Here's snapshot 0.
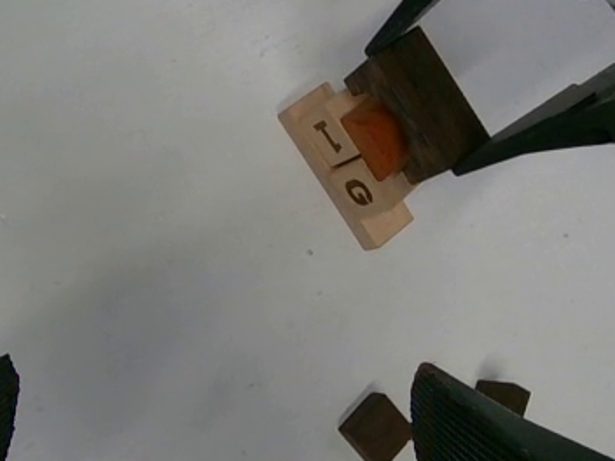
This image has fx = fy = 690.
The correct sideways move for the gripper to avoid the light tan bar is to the left.
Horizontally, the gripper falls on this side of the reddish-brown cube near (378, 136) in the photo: left
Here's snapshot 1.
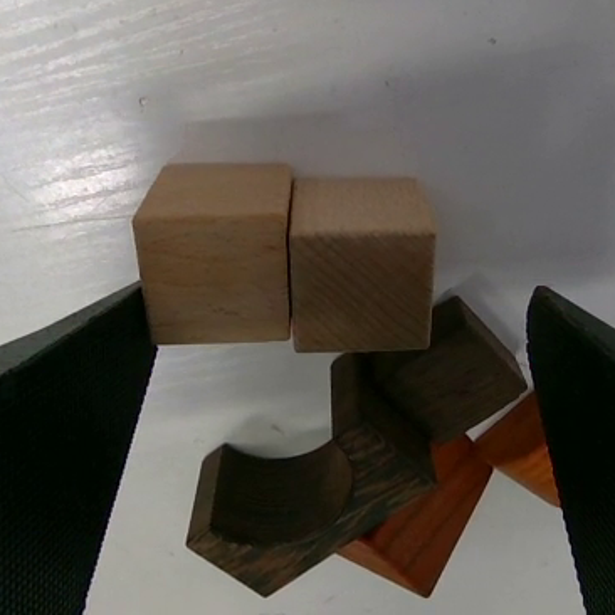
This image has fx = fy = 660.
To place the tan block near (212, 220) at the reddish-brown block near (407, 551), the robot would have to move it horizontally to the right in the image.
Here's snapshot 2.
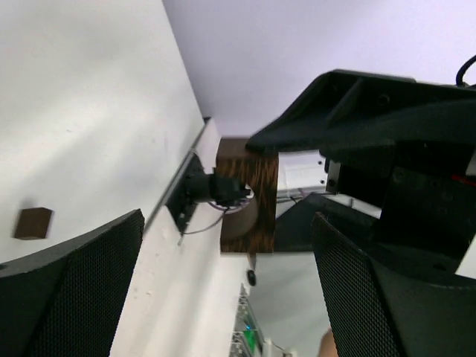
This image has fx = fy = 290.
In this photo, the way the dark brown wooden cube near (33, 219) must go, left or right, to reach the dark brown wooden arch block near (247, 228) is right.
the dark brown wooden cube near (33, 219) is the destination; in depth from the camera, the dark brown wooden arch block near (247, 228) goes farther
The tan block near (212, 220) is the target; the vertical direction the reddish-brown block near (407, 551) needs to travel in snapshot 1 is up.
